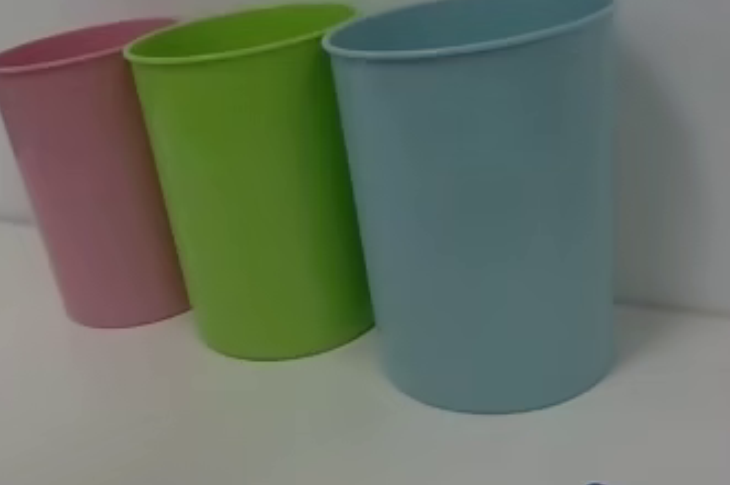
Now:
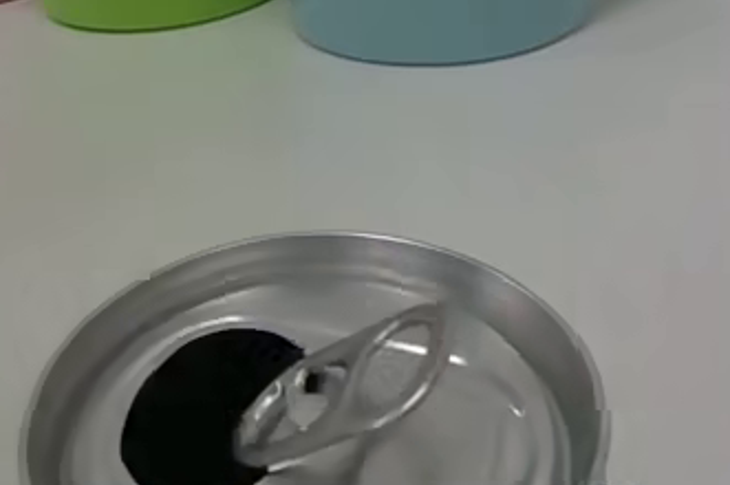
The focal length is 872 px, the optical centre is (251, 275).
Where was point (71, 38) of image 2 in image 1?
[218, 362]
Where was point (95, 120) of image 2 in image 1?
[233, 453]
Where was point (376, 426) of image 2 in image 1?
out of view
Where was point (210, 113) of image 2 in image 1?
[315, 453]
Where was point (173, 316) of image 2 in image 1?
out of view
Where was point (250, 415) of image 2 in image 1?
out of view
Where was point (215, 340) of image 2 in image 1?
out of view
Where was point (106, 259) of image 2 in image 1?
out of view
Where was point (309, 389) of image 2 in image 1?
out of view
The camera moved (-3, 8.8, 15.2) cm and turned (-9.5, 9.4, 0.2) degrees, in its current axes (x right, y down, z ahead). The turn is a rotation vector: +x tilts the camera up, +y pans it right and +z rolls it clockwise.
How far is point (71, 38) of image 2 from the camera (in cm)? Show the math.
Same point in image 1: (218, 362)
Lens distortion: small
With the camera's turn undone = (218, 362) rotated by (9.5, -9.4, -0.2) degrees = (73, 217)
Disparity in y = 217 - 38 = 179 px
Pixels from centre = 217 - 275 = -58 px
Depth = (focal length * move down - pixels from centre * move ahead) / disparity = (872 * 8.8 - (-58) * 15.2) / 179 = (7673.6 - (-881.6)) / 179 = 8555.2 / 179 = 47.8 cm
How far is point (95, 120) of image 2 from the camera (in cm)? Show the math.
Same point in image 1: (233, 453)
Lens distortion: small
With the camera's turn undone = (233, 453) rotated by (9.5, -9.4, -0.2) degrees = (90, 308)
Disparity in y = 308 - 120 = 188 px
Pixels from centre = 308 - 275 = 33 px
Depth = (focal length * move down - pixels from centre * move ahead) / disparity = (872 * 8.8 - 33 * 15.2) / 188 = (7673.6 - 501.6) / 188 = 7172 / 188 = 38.1 cm
